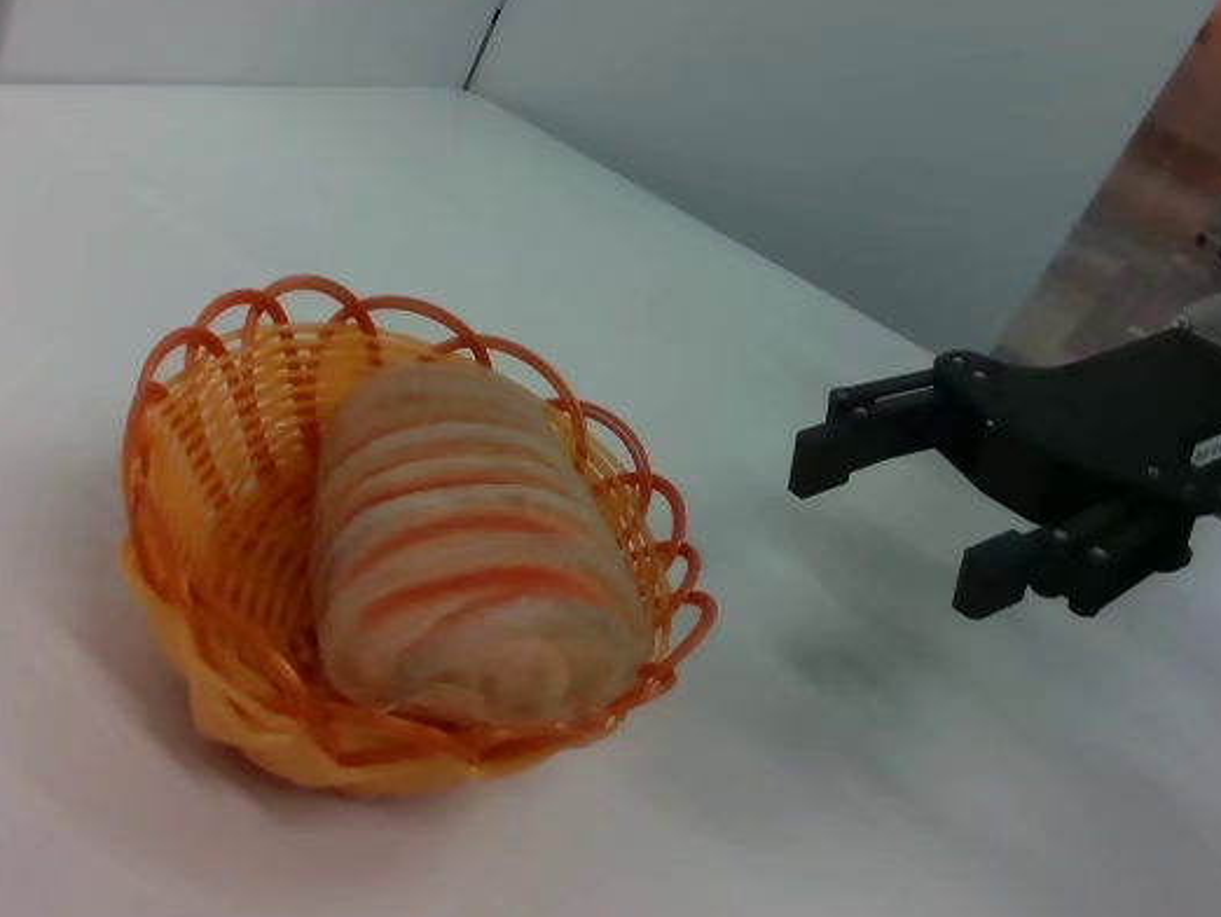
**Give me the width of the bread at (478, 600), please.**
About 6.5 cm.

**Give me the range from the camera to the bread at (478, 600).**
The bread at (478, 600) sits about 27.9 cm away.

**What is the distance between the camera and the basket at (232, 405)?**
Looks like 33.6 cm.

